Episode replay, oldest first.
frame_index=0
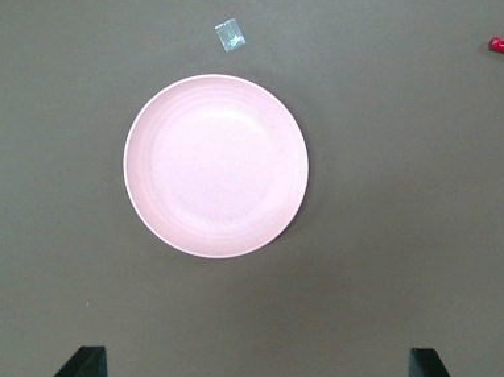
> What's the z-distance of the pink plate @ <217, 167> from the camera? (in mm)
Approximately 565 mm.
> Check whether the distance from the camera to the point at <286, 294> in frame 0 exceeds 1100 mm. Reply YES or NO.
NO
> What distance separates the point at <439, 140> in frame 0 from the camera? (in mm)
The point at <439, 140> in frame 0 sits about 547 mm away.
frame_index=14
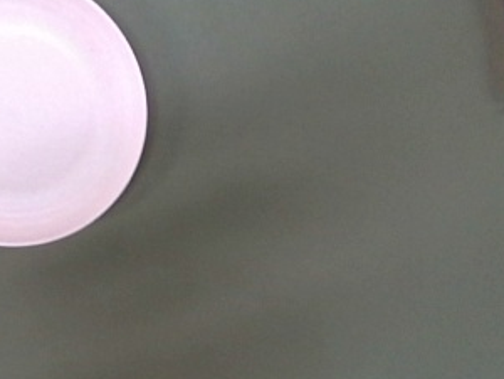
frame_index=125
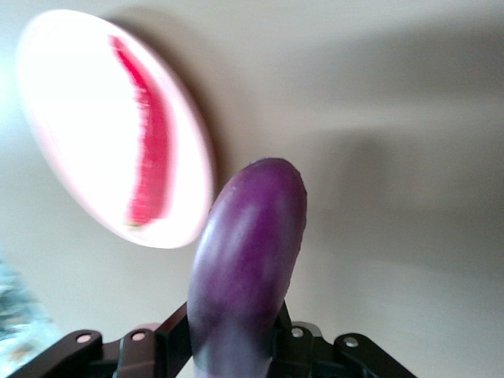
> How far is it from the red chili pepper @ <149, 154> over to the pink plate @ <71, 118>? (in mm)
108 mm or so.
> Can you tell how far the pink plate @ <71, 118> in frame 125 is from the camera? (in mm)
Around 283 mm.
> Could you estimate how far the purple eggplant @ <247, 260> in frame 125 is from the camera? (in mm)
The camera is 97 mm from the purple eggplant @ <247, 260> in frame 125.
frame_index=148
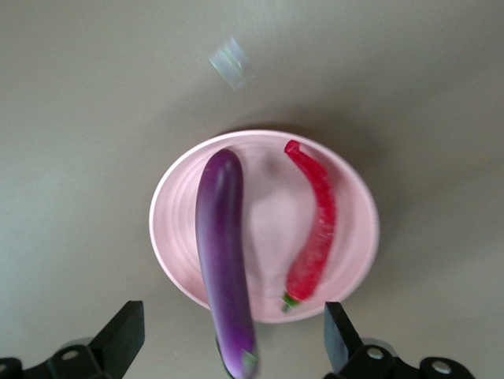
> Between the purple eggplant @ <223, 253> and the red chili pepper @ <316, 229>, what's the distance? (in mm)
roughly 82 mm
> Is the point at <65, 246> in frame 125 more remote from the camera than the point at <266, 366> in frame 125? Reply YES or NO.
YES
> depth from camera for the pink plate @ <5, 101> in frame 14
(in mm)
Close to 452 mm.
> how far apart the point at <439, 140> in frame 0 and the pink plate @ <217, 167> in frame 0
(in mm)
247 mm
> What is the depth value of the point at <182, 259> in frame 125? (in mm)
It's about 327 mm away.
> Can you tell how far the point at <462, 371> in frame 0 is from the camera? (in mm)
The camera is 585 mm from the point at <462, 371> in frame 0.
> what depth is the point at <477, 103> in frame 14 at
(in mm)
I'd say 531 mm.
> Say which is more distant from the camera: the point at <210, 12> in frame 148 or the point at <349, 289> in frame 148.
the point at <349, 289> in frame 148
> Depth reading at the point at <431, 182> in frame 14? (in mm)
The point at <431, 182> in frame 14 sits about 540 mm away.
